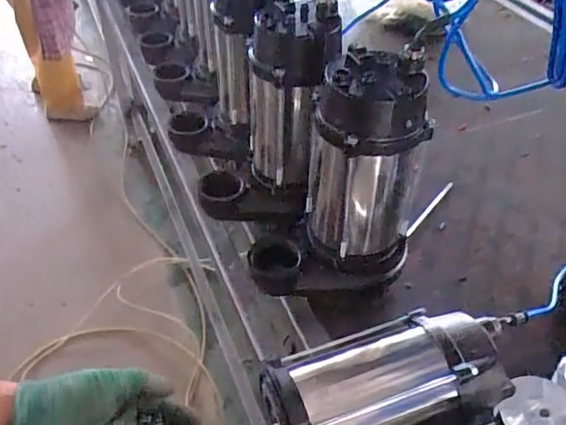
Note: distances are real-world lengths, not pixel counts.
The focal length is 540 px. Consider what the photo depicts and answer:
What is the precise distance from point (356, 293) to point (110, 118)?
2147 mm

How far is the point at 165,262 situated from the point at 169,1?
94.3 cm

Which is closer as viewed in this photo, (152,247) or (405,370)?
(405,370)

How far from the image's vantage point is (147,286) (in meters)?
1.95

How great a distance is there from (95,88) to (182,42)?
168.5cm

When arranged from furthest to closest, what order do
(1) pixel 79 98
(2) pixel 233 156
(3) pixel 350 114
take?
(1) pixel 79 98, (2) pixel 233 156, (3) pixel 350 114

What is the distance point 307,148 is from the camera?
0.77m

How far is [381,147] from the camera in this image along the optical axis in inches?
23.19

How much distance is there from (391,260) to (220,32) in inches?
16.64

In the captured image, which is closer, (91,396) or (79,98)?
(91,396)

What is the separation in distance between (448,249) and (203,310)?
1.05 metres

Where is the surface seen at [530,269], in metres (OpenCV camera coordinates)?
(0.379, 0.087, 0.837)

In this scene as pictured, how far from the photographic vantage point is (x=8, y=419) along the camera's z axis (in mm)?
436

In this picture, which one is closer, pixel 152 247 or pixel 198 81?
pixel 198 81

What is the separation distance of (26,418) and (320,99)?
1.476 ft

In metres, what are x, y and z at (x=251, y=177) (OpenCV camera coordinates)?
(-0.050, -0.055, 0.856)

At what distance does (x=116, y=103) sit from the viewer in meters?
2.62

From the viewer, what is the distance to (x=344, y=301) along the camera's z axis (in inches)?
29.51

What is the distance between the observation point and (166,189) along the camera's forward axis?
211.5 cm

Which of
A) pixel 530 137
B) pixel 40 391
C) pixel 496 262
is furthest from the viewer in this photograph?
pixel 530 137

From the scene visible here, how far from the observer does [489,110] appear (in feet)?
3.79

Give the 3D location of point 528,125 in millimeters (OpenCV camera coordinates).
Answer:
(501, -176, 1111)

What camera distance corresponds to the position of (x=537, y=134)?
109.4 cm
